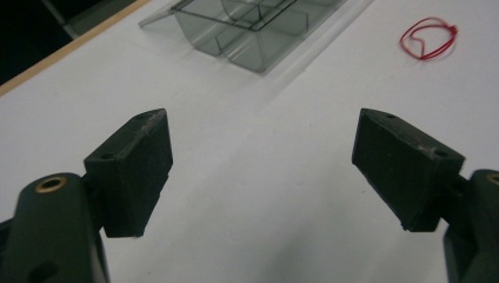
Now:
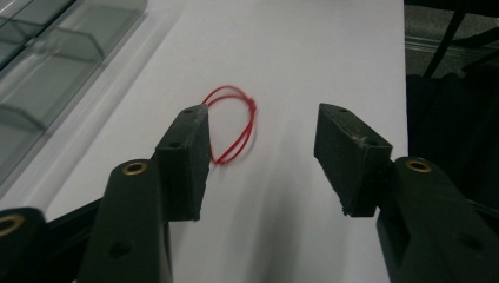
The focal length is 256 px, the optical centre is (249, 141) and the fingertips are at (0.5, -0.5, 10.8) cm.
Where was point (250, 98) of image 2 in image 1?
[452, 26]
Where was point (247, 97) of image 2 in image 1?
[449, 25]
